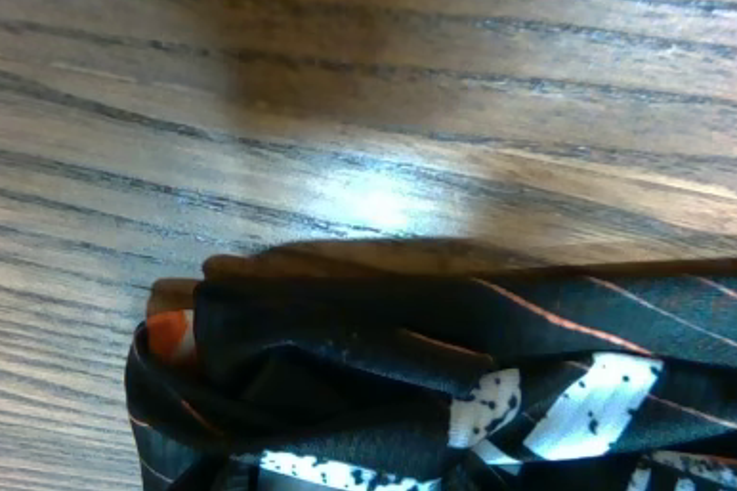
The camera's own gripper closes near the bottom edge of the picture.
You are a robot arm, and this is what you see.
the move, not forward, that aims the claw at the garment seen at (550, 434)? I need it in mm. Tell me briefly.
Move the gripper 30 mm right and 11 mm up.
Guess how far the garment seen at (550, 434) is from the lens. I need it in mm. Tell me briefly.
Its depth is about 87 mm.
